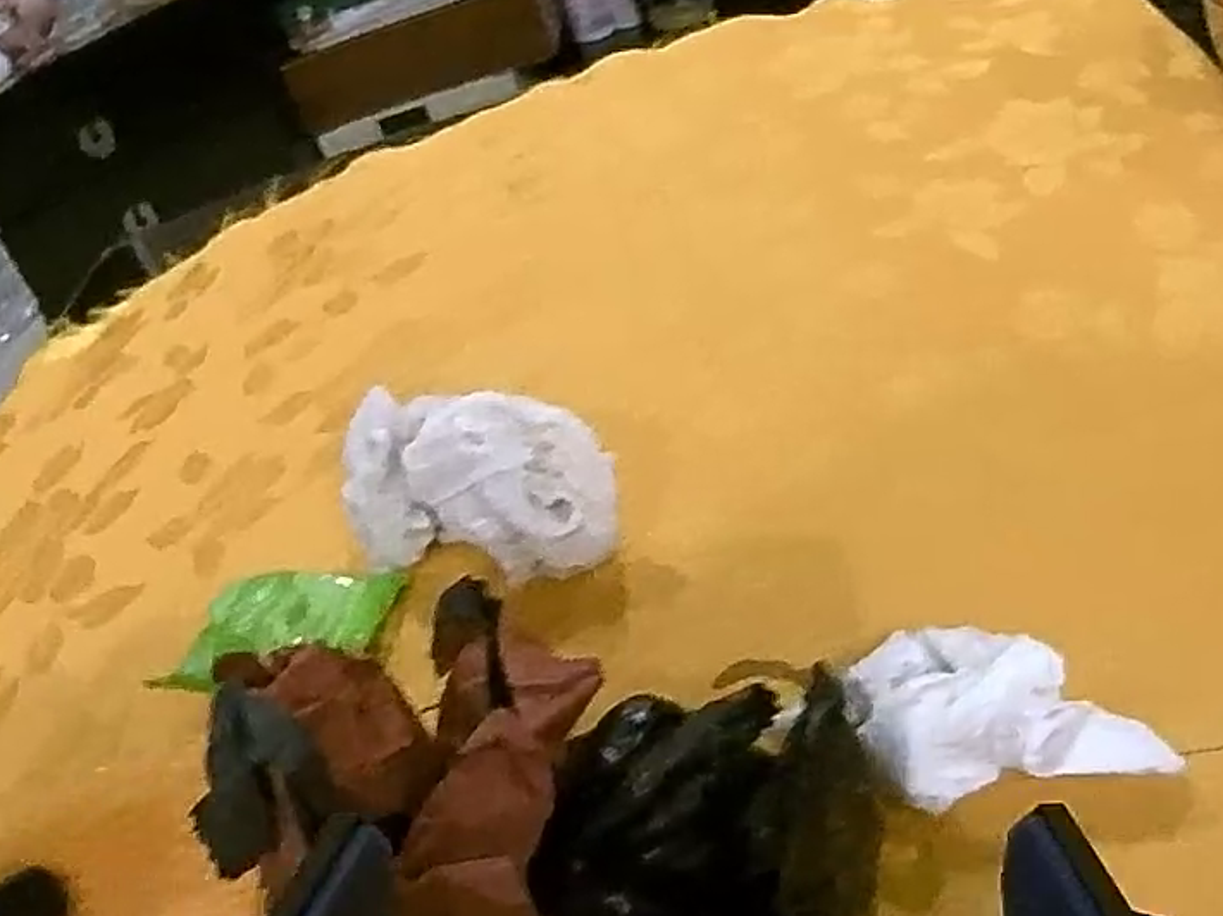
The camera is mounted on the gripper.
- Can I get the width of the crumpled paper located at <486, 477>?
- 4.0 cm
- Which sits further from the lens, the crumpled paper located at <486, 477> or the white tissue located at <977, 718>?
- The crumpled paper
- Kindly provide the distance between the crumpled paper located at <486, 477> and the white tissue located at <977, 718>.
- 13.4 cm
